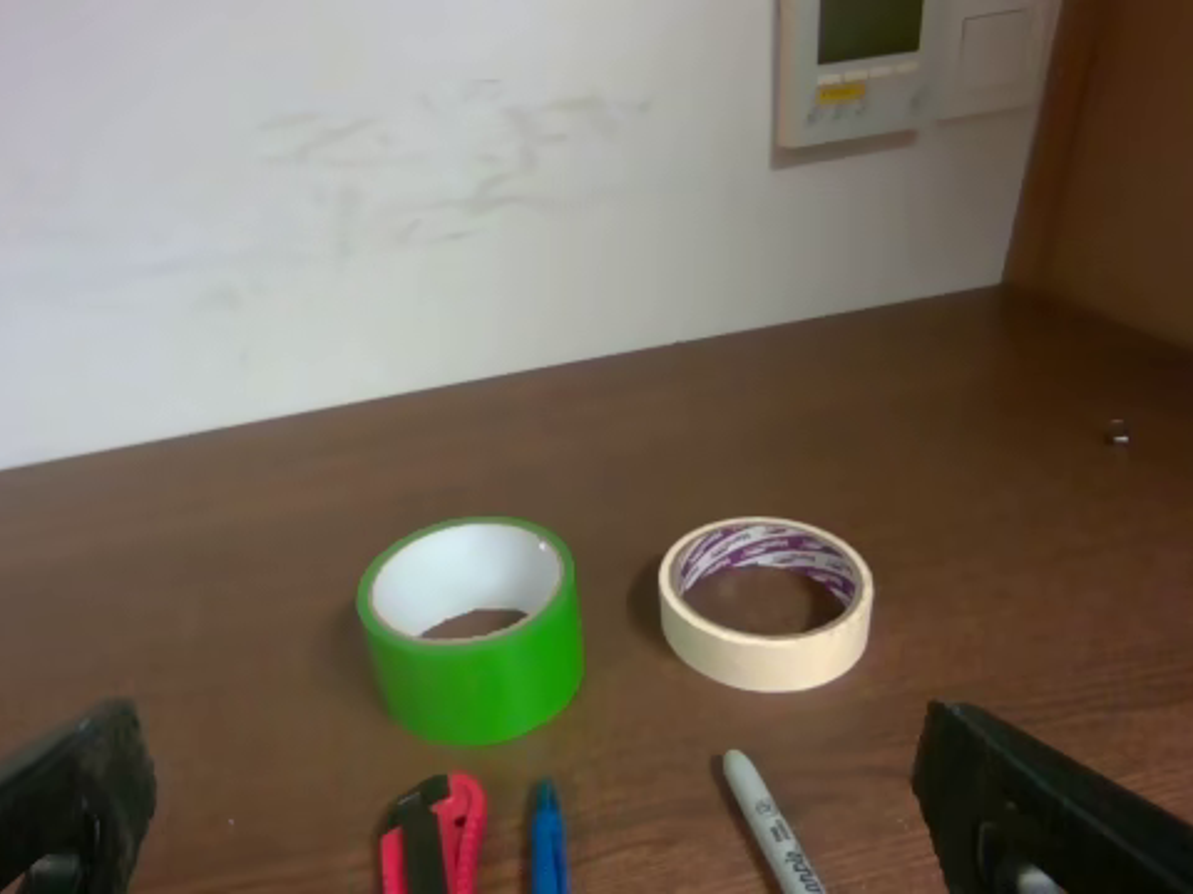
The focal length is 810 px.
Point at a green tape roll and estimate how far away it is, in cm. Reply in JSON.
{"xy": [473, 691], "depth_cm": 30.6}
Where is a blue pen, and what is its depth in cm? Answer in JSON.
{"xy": [550, 857], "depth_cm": 26.3}
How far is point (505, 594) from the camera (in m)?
0.380
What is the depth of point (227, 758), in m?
0.327
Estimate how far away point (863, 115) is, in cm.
60.7
